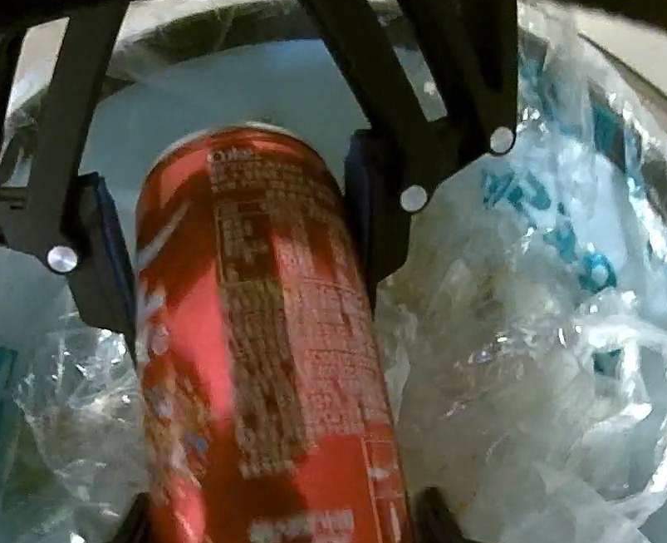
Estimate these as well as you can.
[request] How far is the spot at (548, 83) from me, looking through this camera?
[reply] 16.3 centimetres
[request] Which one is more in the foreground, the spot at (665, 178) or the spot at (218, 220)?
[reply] the spot at (218, 220)
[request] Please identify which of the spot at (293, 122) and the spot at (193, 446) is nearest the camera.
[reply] the spot at (193, 446)
